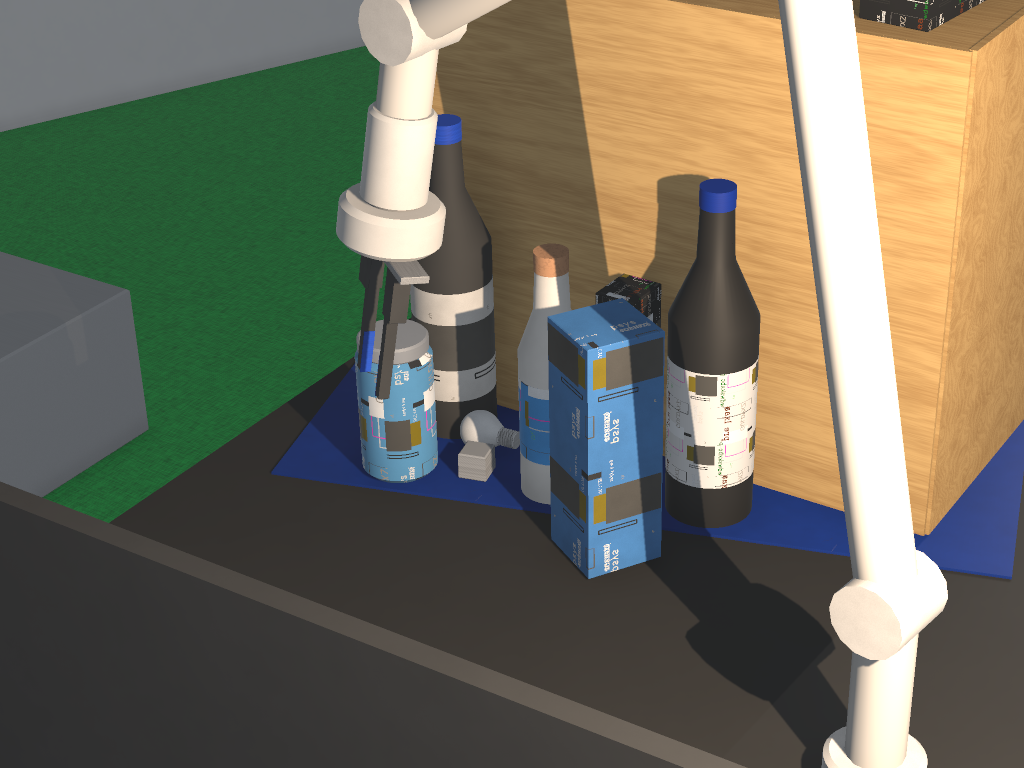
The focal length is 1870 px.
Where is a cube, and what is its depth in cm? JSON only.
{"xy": [476, 461], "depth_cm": 166.6}
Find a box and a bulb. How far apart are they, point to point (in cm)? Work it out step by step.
Box: at (606, 435), depth ~ 148.0 cm
Bulb: at (487, 430), depth ~ 169.9 cm
Offset across the image ~ 9.7 cm
Depth offset = 169.9 - 148.0 = 21.9 cm
Distance = sqrt(offset across the image**2 + depth offset**2) = sqrt(9.7**2 + 21.9**2) = 24.0 cm
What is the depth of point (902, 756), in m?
1.279
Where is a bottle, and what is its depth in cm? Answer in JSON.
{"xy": [712, 375], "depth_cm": 152.8}
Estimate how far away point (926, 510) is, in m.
1.571
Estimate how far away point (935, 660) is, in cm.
143.8
